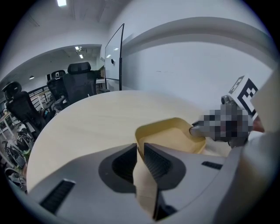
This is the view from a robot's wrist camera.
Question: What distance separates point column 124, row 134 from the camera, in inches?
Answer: 7.7 in

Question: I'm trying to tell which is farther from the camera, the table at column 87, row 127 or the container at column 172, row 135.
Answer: the table

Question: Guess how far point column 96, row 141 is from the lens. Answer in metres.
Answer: 0.158 m

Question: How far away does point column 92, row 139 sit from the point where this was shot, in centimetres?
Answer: 16.2 cm

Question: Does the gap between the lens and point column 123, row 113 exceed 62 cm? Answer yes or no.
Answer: no

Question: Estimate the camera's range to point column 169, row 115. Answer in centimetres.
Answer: 32.4 cm

